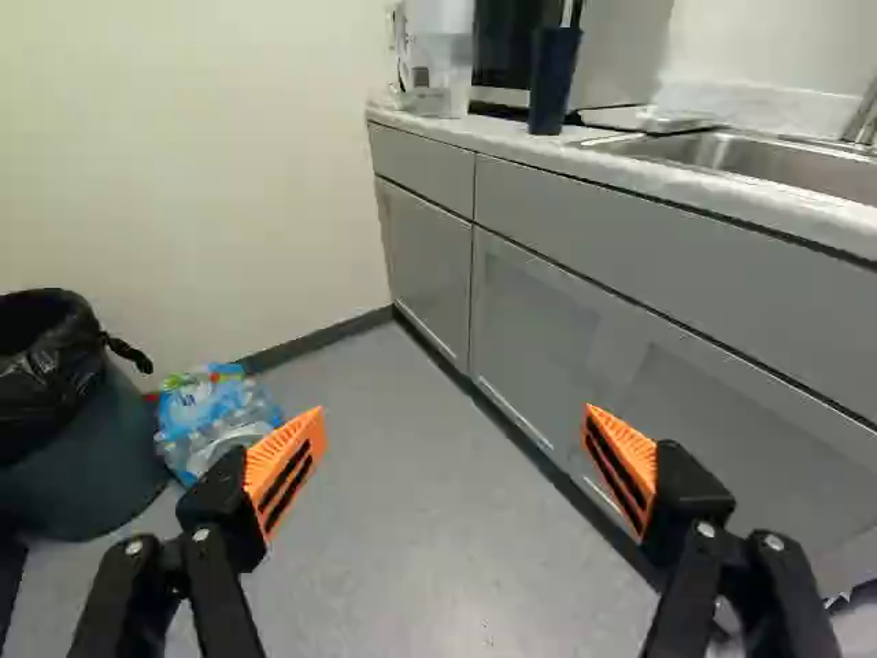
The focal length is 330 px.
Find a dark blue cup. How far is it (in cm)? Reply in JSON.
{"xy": [551, 81], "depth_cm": 60.9}
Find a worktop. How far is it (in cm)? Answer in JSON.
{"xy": [711, 187], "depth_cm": 41.2}
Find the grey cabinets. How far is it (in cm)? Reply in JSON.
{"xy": [410, 261], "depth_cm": 119.6}
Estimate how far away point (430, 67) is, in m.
0.805
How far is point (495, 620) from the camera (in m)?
0.702
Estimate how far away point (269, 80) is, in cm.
89.3
